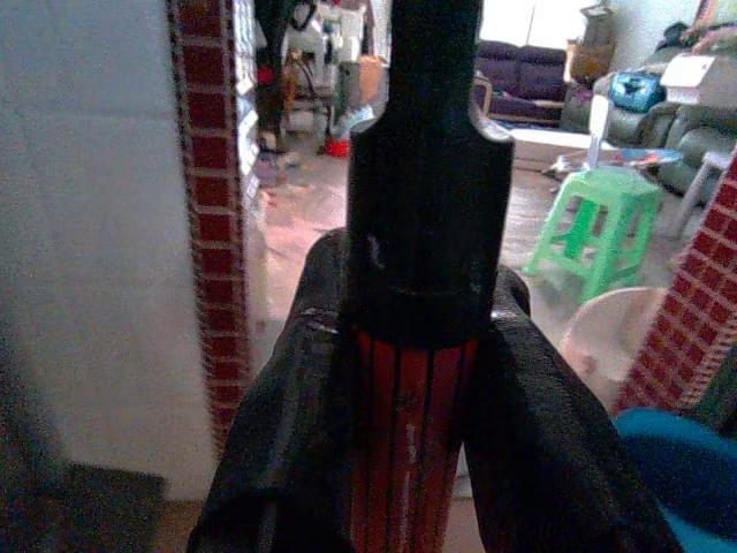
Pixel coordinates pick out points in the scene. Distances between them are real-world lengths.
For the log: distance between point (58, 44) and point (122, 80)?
0.064 m
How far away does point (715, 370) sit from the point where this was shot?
0.882 m
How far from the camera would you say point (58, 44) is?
0.474 m
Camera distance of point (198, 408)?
0.771 m
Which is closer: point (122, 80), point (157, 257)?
point (122, 80)
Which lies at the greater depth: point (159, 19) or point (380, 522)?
point (159, 19)
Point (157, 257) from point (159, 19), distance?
0.282 m
